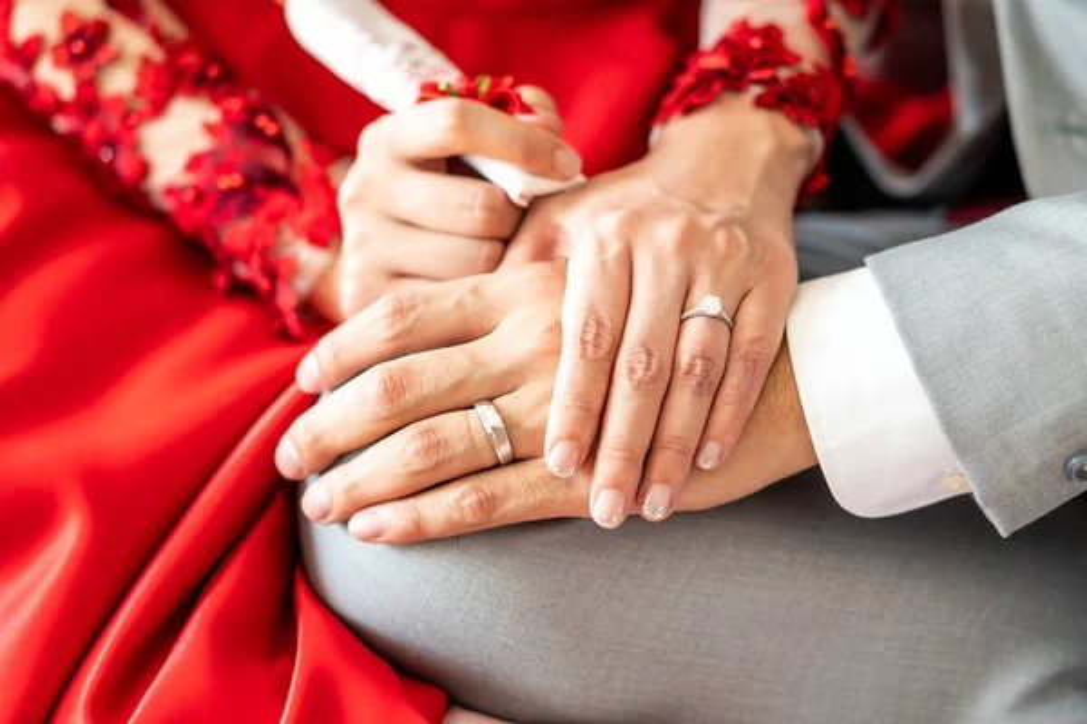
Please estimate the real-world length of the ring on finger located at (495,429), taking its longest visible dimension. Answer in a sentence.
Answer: I'd say 2.2 centimeters.
